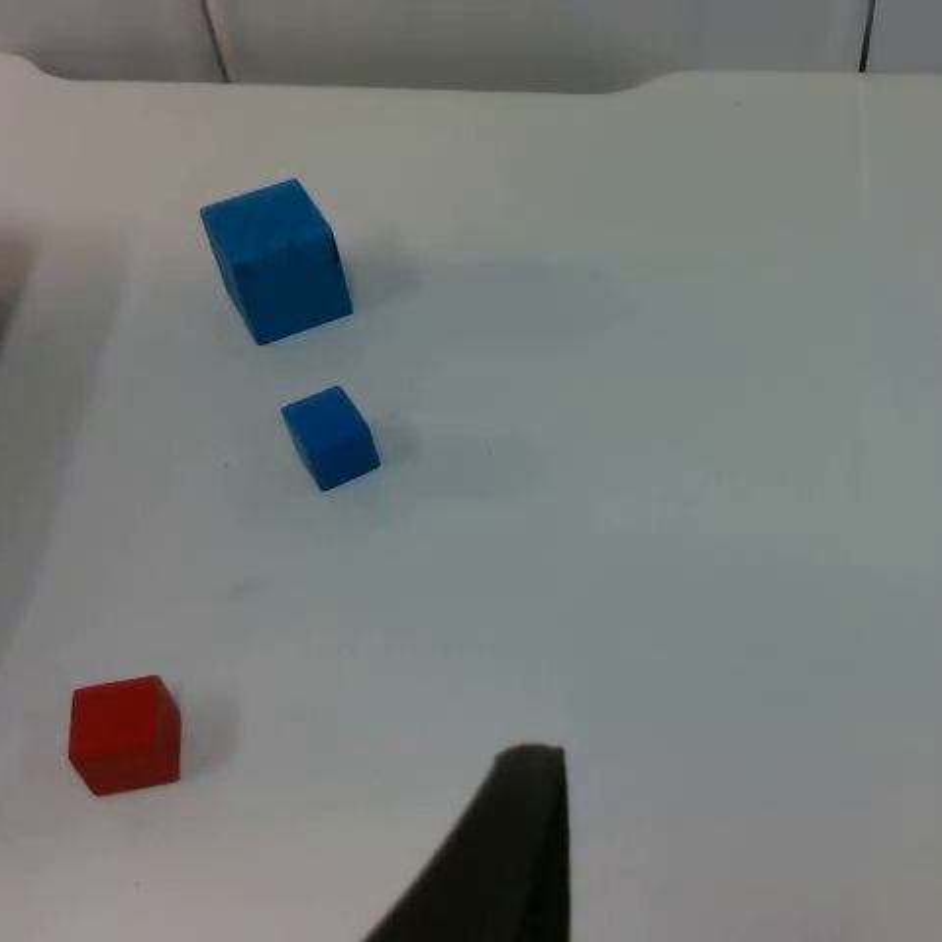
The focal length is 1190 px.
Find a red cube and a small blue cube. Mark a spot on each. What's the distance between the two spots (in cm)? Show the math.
Red cube: pixel (126, 736), depth ≈ 41.3 cm
Small blue cube: pixel (328, 436), depth ≈ 50.7 cm
Gap in the image plane ≈ 11.8 cm
Depth gap = 50.7 - 41.3 = 9.4 cm
Total distance = √(gap in the image plane² + depth gap²) = √(11.8² + 9.4²) = 15.1 cm
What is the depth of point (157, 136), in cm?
70.4
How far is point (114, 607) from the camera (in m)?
0.484
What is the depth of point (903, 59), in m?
0.734
